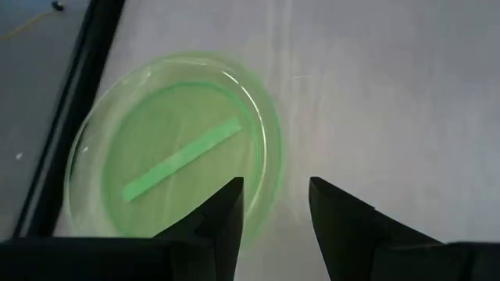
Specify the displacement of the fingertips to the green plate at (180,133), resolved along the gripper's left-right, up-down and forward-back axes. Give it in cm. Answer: 6.0 cm left, 0.2 cm up and 6.9 cm forward, relative to the hand.
